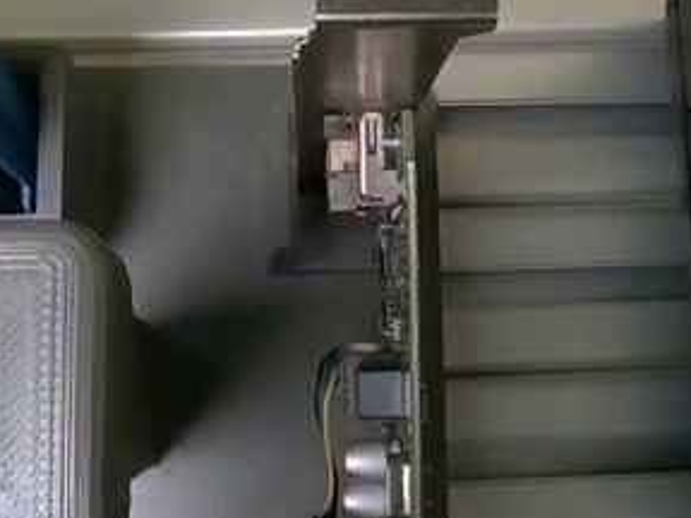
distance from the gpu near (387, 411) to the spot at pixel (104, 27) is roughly 0.134 m
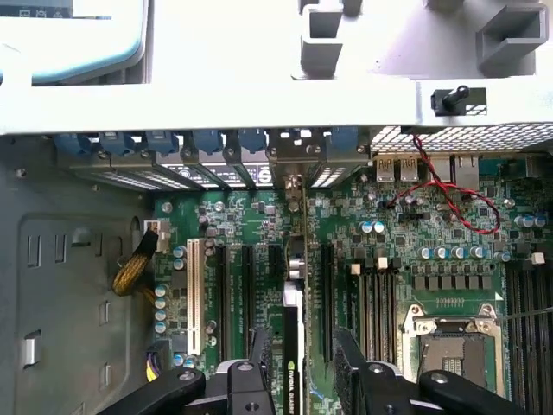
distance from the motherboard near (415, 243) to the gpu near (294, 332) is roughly 0.134 m
